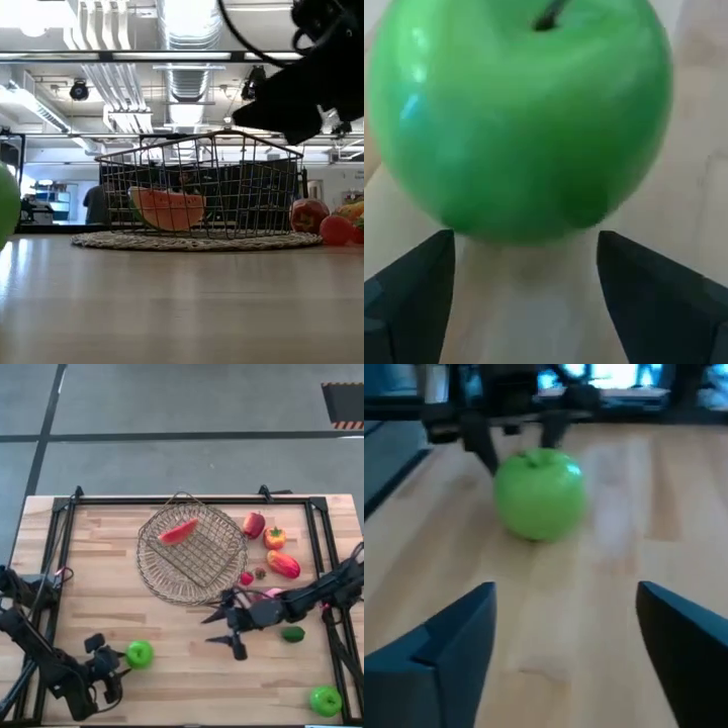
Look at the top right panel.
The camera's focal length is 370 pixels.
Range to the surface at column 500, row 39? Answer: 7.8 cm
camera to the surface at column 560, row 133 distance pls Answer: 7.9 cm
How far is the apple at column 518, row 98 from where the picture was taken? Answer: 7.6 cm
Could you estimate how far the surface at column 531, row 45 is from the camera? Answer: 8.0 cm
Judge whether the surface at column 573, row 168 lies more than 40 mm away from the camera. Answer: Yep
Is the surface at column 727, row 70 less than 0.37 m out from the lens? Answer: Yep
